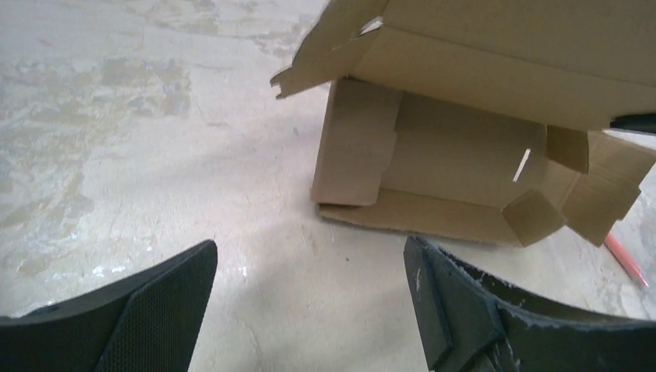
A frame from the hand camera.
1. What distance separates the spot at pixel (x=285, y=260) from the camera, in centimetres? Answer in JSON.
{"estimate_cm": 23.8}
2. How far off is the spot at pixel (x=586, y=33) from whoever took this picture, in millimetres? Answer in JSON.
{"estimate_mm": 118}
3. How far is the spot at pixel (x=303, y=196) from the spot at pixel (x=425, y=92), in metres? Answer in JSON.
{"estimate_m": 0.127}
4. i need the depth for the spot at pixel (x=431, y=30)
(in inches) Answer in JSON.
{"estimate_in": 4.9}
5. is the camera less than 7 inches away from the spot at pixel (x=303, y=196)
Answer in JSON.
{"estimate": false}
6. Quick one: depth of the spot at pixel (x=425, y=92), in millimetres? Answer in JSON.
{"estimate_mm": 198}
